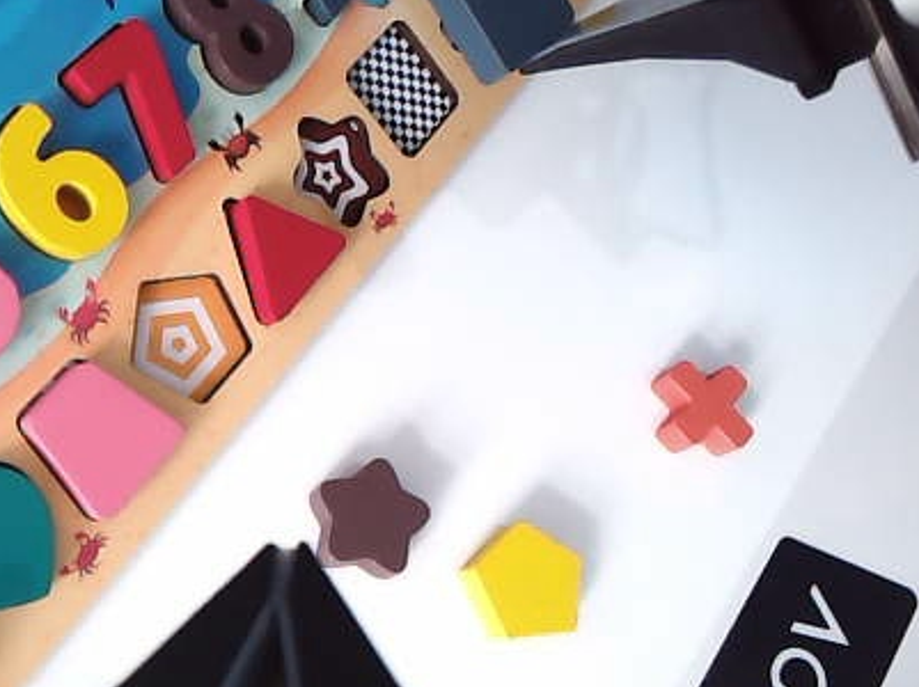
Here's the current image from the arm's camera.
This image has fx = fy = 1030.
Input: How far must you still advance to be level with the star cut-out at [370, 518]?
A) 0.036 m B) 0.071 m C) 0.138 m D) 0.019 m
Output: C) 0.138 m
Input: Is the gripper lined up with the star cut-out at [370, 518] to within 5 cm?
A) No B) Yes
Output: A) No
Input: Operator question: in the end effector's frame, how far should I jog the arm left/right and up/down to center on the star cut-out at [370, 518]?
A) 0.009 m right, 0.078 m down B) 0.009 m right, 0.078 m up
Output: A) 0.009 m right, 0.078 m down
